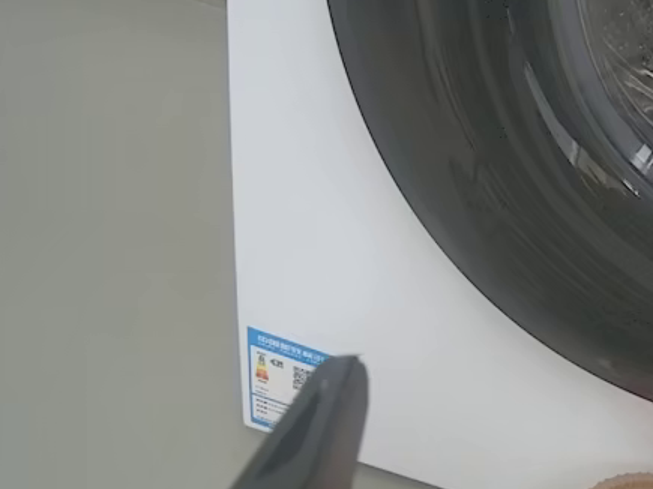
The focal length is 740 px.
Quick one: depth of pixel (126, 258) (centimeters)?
approximately 83.0 centimeters
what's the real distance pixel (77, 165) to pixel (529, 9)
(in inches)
approximately 28.0 inches
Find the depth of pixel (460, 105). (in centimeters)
approximately 35.8 centimeters
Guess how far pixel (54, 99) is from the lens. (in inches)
approximately 41.5 inches
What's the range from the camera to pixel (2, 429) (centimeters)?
approximately 66.9 centimeters
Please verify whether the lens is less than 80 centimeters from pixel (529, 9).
yes
